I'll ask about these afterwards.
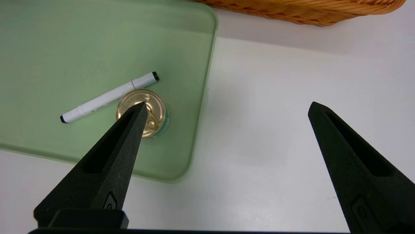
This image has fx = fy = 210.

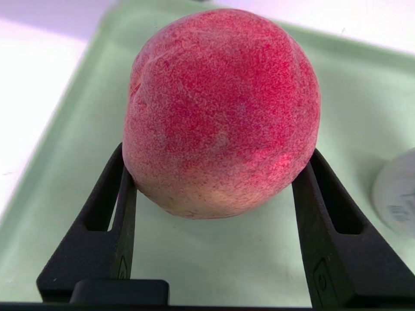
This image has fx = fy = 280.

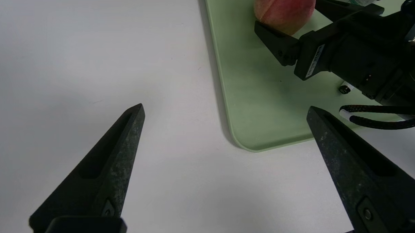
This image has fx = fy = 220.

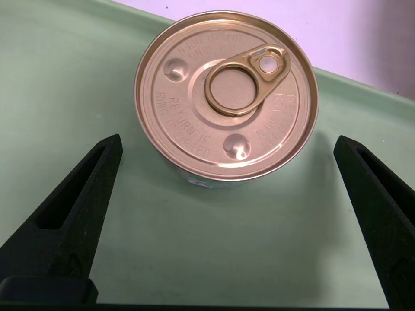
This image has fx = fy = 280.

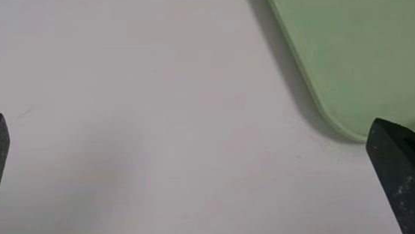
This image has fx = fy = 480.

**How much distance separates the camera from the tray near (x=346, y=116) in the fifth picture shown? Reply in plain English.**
It's 27.1 centimeters away.

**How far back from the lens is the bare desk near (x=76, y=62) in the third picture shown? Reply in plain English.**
25.1 centimeters or so.

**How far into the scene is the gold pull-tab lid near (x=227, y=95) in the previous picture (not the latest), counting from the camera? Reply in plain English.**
Estimated at 10.1 centimeters.

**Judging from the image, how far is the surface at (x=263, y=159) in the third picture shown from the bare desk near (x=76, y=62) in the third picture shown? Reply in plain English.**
About 25.5 centimeters apart.

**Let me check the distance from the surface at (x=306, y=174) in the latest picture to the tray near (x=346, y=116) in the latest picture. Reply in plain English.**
That's roughly 3.8 centimeters.

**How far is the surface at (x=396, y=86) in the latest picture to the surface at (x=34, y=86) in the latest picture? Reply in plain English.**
My estimate is 19.8 centimeters.

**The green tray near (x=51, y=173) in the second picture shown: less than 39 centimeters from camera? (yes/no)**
yes

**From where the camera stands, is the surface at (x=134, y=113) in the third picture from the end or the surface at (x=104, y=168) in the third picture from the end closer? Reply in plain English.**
I'd say the surface at (x=104, y=168) in the third picture from the end.

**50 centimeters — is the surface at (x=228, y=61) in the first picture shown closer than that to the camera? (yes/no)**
yes

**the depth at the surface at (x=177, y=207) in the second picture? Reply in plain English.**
The camera is 9.7 centimeters from the surface at (x=177, y=207) in the second picture.

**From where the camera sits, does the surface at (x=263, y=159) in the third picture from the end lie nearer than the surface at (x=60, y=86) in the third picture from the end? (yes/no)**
no

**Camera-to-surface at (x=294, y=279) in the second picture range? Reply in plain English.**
Maybe 15.3 centimeters.

